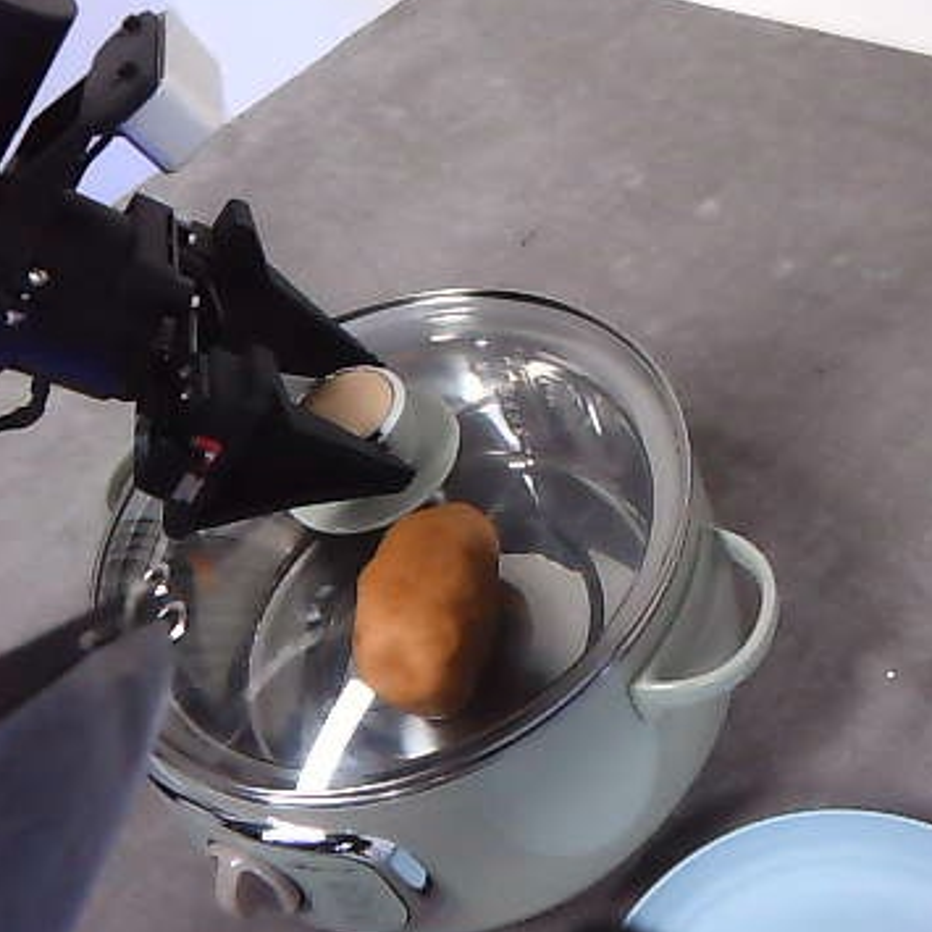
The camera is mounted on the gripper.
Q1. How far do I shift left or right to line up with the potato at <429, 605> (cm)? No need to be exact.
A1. Maybe 6 cm left.

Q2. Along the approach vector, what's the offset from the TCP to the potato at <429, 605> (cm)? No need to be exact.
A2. About 29 cm along the axis.

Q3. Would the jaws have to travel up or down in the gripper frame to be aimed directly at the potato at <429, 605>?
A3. Shift down.

